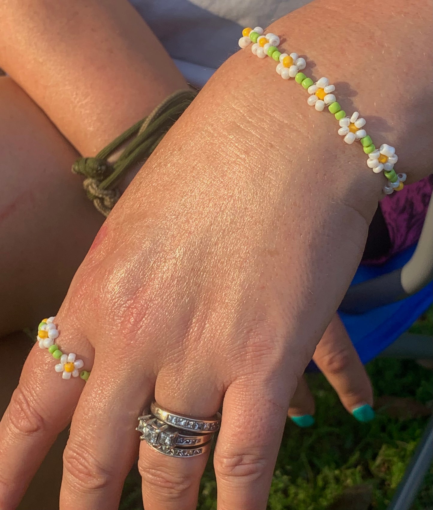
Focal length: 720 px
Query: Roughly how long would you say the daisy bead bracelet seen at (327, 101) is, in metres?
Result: 0.061 metres.
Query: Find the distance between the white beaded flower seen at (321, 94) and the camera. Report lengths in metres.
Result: 0.198 metres.
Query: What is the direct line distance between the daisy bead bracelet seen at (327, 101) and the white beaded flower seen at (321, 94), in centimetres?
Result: 0.3 centimetres.
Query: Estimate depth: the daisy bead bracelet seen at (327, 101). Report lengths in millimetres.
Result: 198 millimetres.
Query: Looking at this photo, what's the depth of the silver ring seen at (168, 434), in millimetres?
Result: 199 millimetres.
